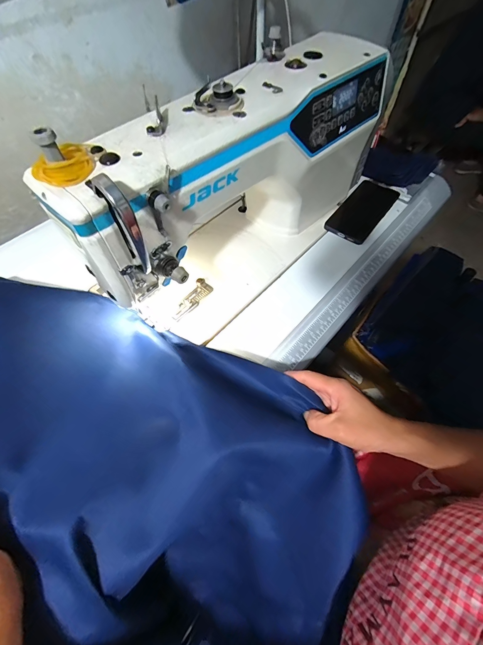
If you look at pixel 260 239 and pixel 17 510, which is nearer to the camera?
pixel 17 510

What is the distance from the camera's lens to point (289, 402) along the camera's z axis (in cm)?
34.9

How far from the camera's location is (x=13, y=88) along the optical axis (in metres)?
0.497

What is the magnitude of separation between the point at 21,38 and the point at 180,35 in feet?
1.076

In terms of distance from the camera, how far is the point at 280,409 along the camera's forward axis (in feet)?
1.130

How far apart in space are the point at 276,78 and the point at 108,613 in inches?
22.80

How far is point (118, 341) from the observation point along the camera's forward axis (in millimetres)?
411

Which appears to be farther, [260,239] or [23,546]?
[260,239]

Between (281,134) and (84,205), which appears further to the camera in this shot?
(281,134)

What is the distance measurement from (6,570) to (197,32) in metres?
0.986

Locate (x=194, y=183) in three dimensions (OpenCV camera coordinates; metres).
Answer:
(-0.046, -0.136, 0.282)

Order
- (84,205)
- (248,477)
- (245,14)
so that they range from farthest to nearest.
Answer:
(245,14) > (248,477) > (84,205)

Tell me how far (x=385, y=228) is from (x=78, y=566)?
622 mm

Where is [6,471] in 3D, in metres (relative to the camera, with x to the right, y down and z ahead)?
(-0.255, 0.162, 0.312)

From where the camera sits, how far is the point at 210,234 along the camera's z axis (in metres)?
0.518

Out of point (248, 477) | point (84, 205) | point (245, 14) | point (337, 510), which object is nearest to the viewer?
point (84, 205)

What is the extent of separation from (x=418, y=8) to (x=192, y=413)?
1.916 m

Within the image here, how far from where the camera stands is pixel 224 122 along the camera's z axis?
282 mm

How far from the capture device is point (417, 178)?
58.8cm

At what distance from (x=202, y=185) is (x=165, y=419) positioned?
0.262 m

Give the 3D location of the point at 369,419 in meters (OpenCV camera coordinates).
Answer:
(0.133, 0.101, 0.300)

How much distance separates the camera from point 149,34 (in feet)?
1.953

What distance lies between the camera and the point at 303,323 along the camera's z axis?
426mm
